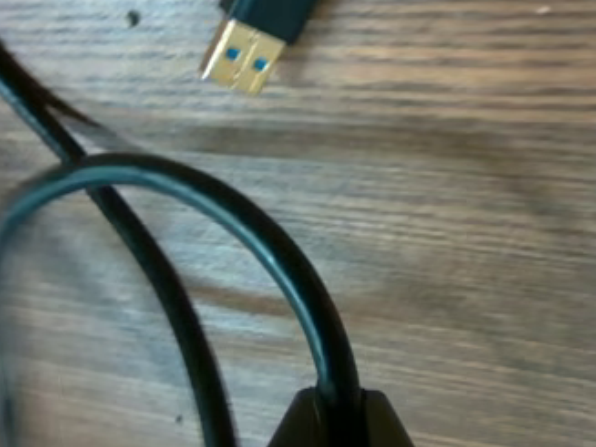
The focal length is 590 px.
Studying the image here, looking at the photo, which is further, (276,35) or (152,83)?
(152,83)

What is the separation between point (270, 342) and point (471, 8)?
9.5 centimetres

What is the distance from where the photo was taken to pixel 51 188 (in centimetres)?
15.2

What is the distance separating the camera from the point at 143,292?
164 millimetres

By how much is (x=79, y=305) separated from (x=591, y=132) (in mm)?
141

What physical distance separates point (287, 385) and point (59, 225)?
7.4 centimetres

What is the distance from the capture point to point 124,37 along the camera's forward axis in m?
0.131

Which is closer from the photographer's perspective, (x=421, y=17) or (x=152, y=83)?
(x=421, y=17)

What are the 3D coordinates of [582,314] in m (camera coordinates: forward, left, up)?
(0.122, -0.061, -0.019)

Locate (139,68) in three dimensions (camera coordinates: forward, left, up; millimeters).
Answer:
(133, 35, 35)

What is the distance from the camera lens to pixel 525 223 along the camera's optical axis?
11.8 cm

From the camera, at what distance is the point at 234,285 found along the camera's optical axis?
15.2cm

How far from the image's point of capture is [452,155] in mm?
117

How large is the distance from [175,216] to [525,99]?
86 mm

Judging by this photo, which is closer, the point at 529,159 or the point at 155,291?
the point at 529,159

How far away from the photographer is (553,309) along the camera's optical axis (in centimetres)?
12.4

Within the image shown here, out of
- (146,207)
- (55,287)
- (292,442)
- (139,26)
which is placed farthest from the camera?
(55,287)

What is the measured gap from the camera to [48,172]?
15.3 centimetres

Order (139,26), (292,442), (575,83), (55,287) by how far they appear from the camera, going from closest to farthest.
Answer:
(292,442)
(575,83)
(139,26)
(55,287)

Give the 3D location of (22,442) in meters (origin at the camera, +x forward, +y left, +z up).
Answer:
(0.216, 0.095, -0.076)

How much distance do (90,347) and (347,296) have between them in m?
0.085

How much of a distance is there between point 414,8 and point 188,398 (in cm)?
12.6

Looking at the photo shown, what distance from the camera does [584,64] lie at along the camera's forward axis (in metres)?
0.101
